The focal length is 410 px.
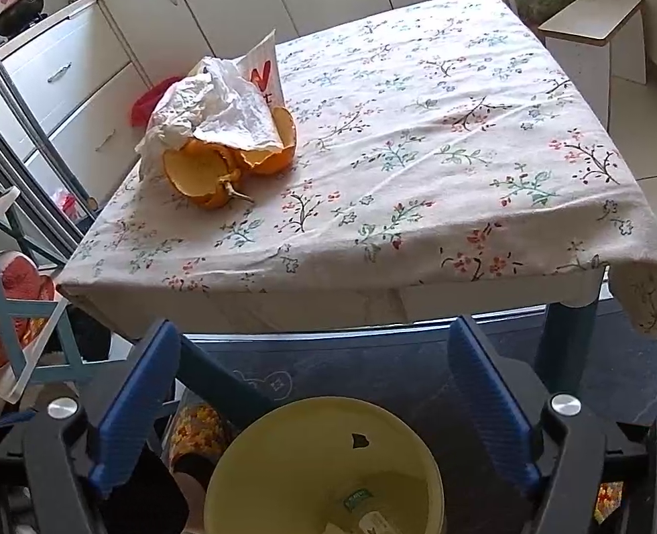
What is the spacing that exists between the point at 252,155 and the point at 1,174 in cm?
60.9

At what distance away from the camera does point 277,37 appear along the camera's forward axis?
1.351 metres

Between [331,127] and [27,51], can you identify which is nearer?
[331,127]

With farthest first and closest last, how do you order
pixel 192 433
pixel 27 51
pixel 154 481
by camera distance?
1. pixel 27 51
2. pixel 192 433
3. pixel 154 481

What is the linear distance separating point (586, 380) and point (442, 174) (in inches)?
17.56

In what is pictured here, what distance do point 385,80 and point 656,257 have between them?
31.0 cm

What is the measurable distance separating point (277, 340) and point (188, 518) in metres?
0.390

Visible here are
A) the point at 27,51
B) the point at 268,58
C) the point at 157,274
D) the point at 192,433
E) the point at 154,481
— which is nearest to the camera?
the point at 157,274

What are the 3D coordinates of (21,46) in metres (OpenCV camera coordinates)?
(-1.053, -0.715, 0.962)

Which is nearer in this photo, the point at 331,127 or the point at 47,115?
the point at 331,127

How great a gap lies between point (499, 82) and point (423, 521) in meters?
0.487

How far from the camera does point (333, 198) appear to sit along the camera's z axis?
281mm

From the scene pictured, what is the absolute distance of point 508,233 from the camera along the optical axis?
207 millimetres

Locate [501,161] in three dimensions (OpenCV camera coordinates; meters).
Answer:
(0.111, -0.064, 0.240)

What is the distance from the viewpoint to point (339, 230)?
253mm

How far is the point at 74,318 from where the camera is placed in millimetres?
561

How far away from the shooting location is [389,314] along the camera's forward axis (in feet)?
0.948

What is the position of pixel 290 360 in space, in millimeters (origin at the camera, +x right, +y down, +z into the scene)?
(-66, 168, 726)

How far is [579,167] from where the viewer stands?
20.5 centimetres

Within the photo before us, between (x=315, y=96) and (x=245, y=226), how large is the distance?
0.200 metres

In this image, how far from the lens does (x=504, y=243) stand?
207mm

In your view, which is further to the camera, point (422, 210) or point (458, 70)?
point (458, 70)

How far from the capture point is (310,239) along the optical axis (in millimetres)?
258
